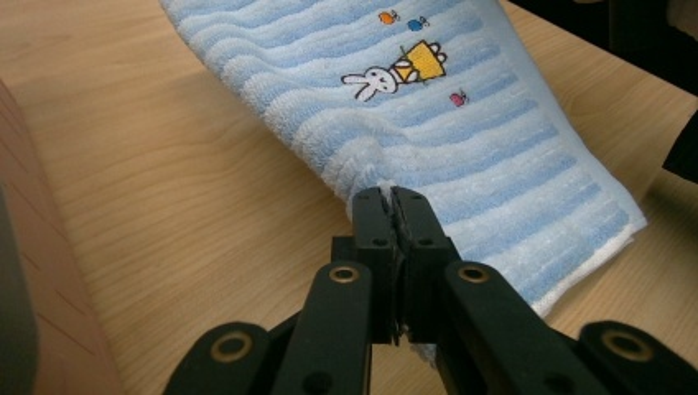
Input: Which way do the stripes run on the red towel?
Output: The towel is light blue, not red.
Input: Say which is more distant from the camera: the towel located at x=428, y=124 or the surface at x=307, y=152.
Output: The towel located at x=428, y=124 is the more distant one.
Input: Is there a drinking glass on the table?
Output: No, there is no drinking glass in view.
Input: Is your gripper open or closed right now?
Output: Closed.
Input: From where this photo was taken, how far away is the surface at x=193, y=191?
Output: Estimated at 7.5 inches.
